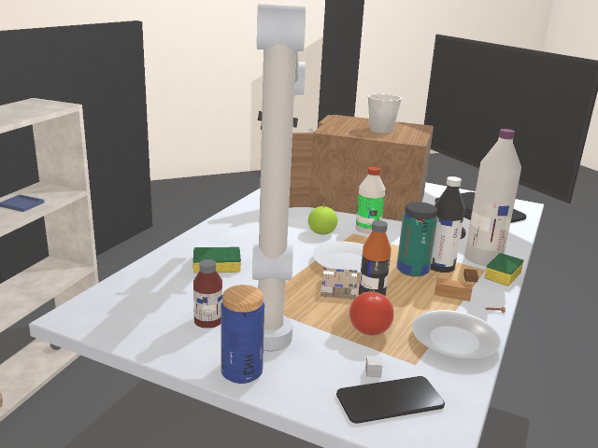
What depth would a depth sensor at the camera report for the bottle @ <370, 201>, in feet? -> 4.9 ft
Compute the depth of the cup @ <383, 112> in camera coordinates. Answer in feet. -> 5.3 ft
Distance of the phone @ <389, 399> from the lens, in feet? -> 3.0 ft
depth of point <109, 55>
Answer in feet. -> 8.2 ft
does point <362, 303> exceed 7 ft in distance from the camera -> No
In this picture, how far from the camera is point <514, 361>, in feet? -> 6.9 ft
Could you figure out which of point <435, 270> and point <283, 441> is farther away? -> Point <283, 441>
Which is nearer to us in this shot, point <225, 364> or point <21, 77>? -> Point <225, 364>
